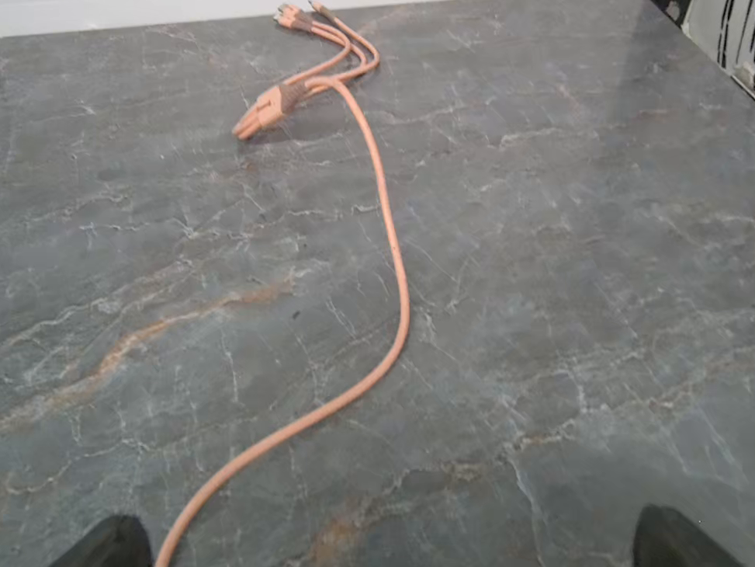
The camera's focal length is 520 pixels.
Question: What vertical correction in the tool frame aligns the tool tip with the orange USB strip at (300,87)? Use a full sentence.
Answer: In the wrist camera image, the vertical offset of the orange USB strip at (300,87) from the gripper's pointing line is 18 mm up.

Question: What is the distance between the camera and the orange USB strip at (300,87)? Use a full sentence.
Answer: The distance from the camera to the orange USB strip at (300,87) comes out to 328 mm.

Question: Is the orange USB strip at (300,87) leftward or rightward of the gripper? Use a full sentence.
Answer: To center on the orange USB strip at (300,87), the arm must translate left.

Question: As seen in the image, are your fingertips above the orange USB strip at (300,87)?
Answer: No.

